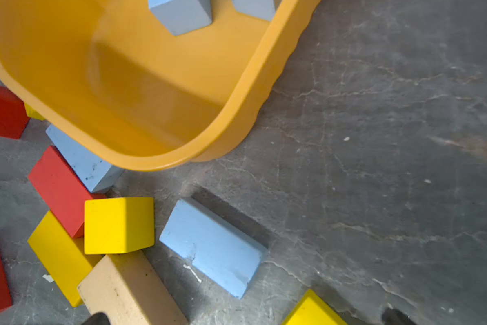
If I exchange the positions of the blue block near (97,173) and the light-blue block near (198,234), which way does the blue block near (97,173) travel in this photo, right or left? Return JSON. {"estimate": "right"}
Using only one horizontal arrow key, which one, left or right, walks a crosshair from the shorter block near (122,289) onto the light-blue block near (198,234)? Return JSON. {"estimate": "right"}
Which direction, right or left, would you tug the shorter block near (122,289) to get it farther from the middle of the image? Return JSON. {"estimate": "left"}
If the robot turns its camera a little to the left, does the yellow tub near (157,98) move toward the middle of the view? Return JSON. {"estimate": "yes"}
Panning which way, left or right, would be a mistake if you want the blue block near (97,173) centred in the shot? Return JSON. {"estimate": "right"}
